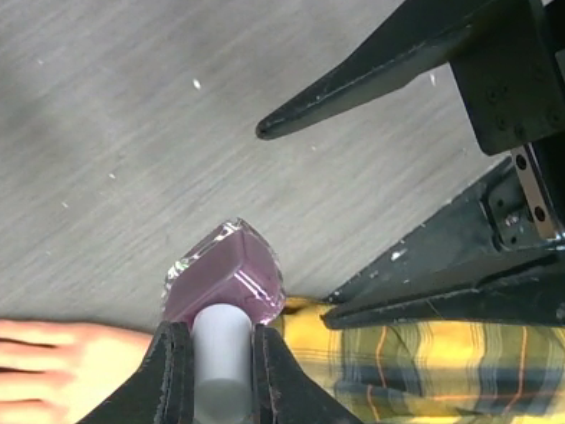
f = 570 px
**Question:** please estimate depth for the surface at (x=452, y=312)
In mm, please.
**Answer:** Approximately 172 millimeters.

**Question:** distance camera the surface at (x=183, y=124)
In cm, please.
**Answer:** Roughly 37.0 centimeters.

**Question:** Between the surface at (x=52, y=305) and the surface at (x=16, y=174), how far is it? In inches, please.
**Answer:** I'd say 3.4 inches.

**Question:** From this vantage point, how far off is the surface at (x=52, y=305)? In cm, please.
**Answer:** Roughly 35.5 centimeters from the viewpoint.

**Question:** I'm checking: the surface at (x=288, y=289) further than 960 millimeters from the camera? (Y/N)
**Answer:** N

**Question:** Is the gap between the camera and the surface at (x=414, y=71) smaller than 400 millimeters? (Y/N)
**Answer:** Y

